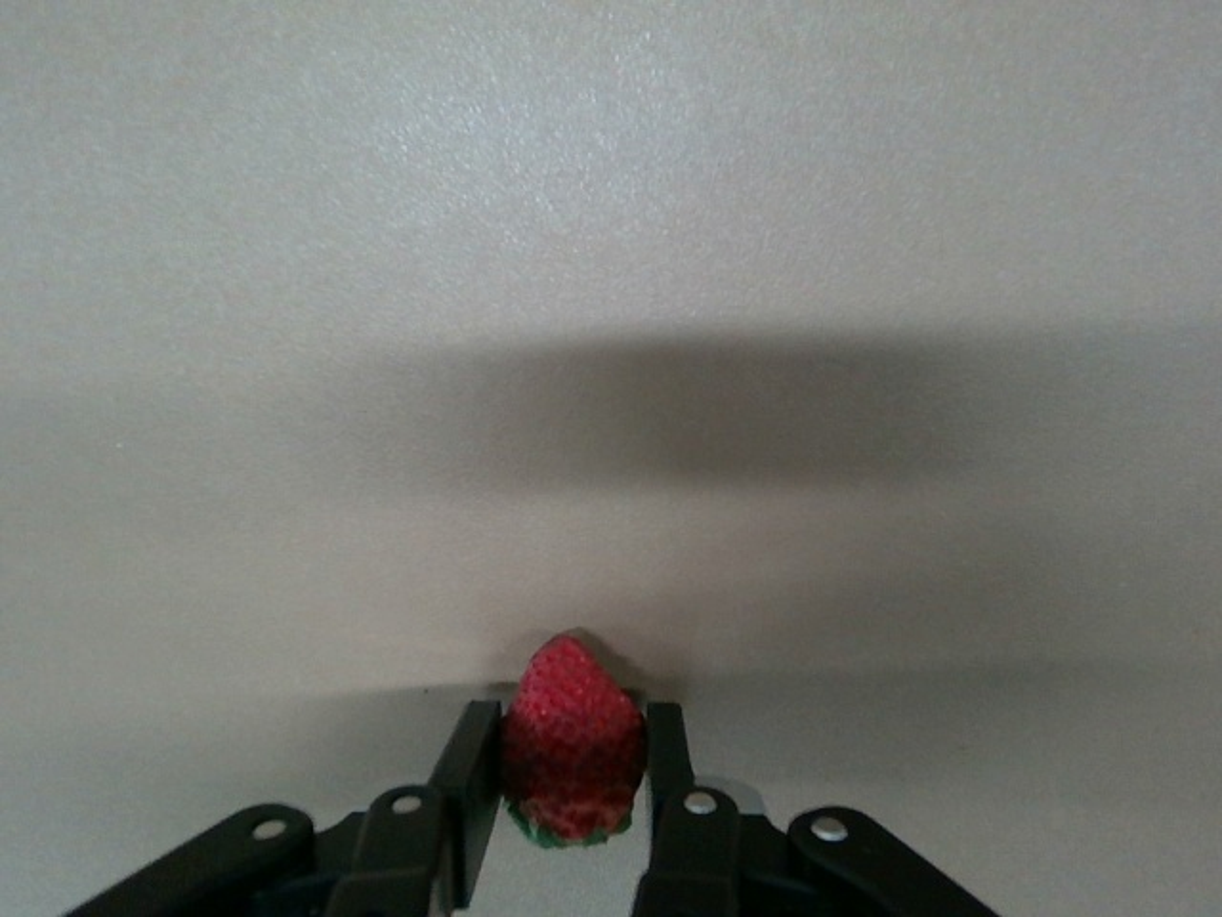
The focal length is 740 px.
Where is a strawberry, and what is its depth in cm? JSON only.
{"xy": [569, 742], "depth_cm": 14.0}
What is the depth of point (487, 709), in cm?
15.8
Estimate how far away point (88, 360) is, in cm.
15.0
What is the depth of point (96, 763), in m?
0.175
